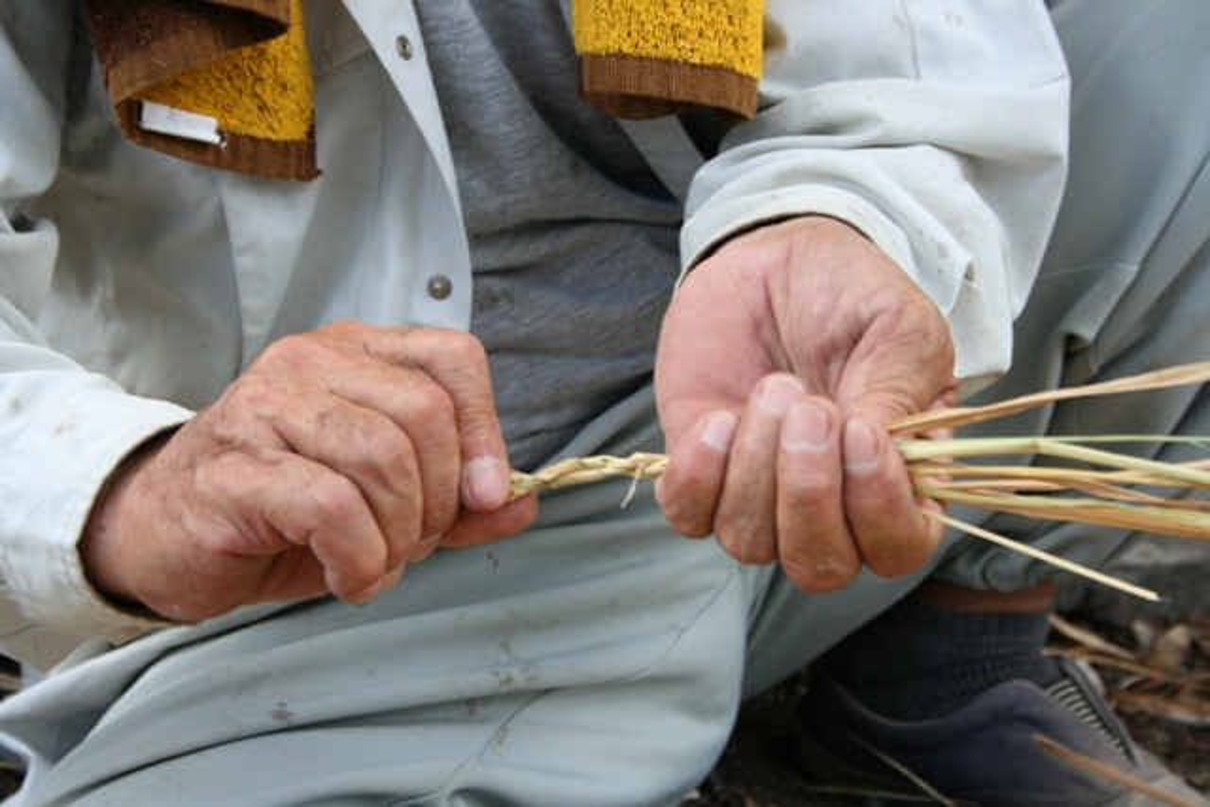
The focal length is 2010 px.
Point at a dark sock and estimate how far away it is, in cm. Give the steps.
Position in the image: (940, 658)
Edge pixels: (829, 671), (1044, 643)
Size in the image = sqrt((1044 - 829)**2 + (671 - 643)**2) = 217 px
Physical size ~ 9.3 cm
Distance from the camera = focal length * physical size / size in the image = 2010 * 9.3 / 217 = 86.1 cm
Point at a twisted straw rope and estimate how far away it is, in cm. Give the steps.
Position in the image: (588, 471)
Edge pixels: (511, 482), (666, 460)
Size in the image = sqrt((666 - 511)**2 + (482 - 460)**2) = 157 px
Physical size ~ 4.7 cm
Distance from the camera = focal length * physical size / size in the image = 2010 * 4.7 / 157 = 60.2 cm
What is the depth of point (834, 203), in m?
0.626
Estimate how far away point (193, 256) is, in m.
0.685
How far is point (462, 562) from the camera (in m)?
0.724
